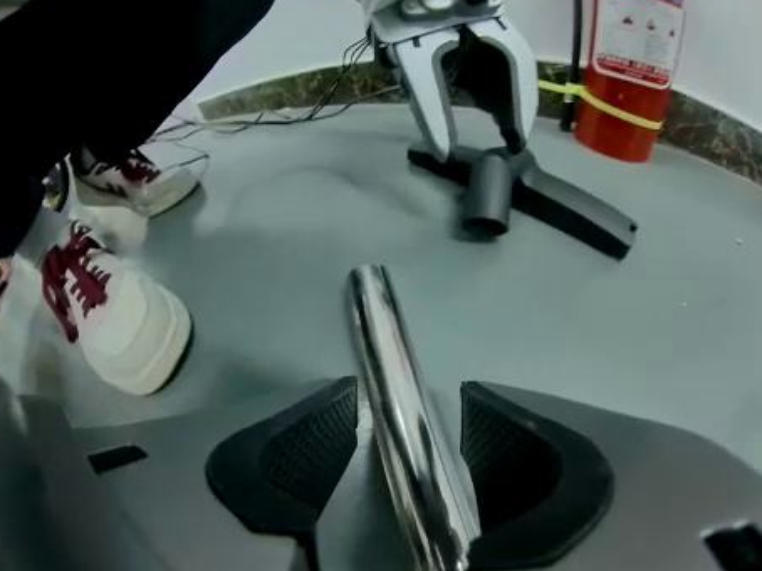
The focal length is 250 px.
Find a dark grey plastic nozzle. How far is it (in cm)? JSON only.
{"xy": [489, 199], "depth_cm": 19.4}
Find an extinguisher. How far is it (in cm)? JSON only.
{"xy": [618, 103], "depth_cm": 25.7}
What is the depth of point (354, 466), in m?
0.119
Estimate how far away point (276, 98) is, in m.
0.636
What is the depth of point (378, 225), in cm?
25.0
